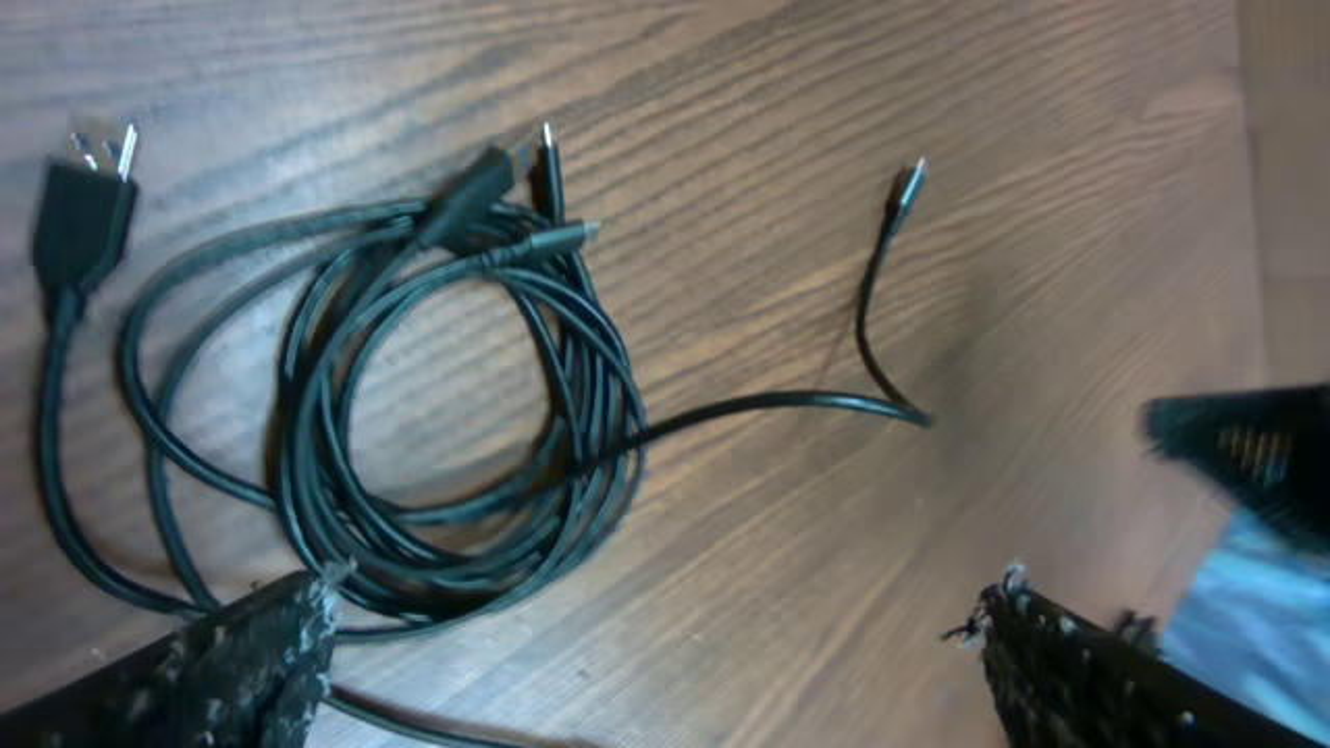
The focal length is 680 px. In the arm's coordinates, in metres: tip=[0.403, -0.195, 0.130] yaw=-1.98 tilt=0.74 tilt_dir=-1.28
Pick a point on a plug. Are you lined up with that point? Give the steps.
Plug: pixel (90, 194)
Going straight down, the gripper lands at: (402, 477)
Error right in the picture ≈ -0.075 m
Error up in the picture ≈ 0.075 m
Picture right, in the arm's axes = (cos(yaw), sin(yaw)) = (cos(-1.98), sin(-1.98)) = (-0.398, -0.917)
Picture up, in the arm's axes = (-sin(yaw), cos(yaw)) = (0.917, -0.398)
Move = error right × picture right + error up × picture up = -0.075 × (-0.398, -0.917) + 0.075 × (0.917, -0.398) = (0.099, 0.039) m
Target = tip + move = (0.403, -0.195) + (0.099, 0.039) = (0.502, -0.156) m
Length of the move = √(0.099² + 0.039²) = 0.106 m
Lined up (within 0.02 m)? 0.106 ≥ 0.02, so no
